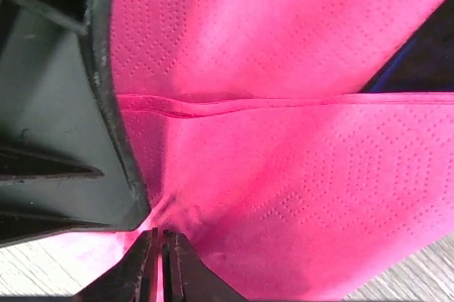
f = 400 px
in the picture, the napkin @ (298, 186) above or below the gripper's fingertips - Above
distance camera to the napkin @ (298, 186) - 0.12 m
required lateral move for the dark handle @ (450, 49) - Right
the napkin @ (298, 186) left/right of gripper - Right
